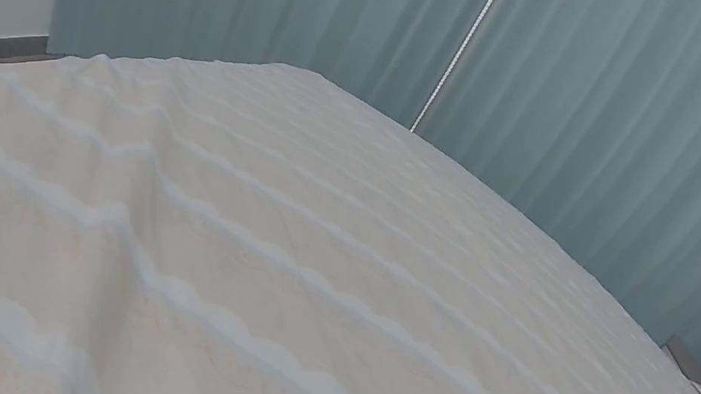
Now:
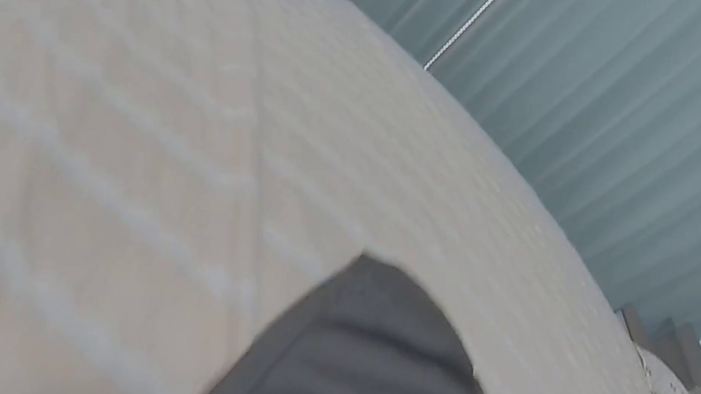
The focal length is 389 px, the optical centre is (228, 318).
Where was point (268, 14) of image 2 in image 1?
[202, 86]
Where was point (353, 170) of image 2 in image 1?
[312, 273]
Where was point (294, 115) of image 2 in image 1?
[210, 203]
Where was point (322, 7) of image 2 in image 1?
[280, 78]
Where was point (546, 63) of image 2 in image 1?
[535, 96]
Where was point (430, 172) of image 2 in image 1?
[436, 247]
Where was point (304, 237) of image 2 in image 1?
out of view
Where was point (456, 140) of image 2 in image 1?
[460, 199]
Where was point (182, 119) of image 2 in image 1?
out of view
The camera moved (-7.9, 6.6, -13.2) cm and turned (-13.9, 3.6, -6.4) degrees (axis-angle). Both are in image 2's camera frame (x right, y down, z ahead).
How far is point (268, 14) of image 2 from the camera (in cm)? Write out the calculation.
In image 1: (202, 86)
Lens distortion: too large to triangulate
Depth ≈ 48.4 cm
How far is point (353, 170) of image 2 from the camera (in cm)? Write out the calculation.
In image 1: (312, 273)
Lens distortion: too large to triangulate
Depth ≈ 35.6 cm
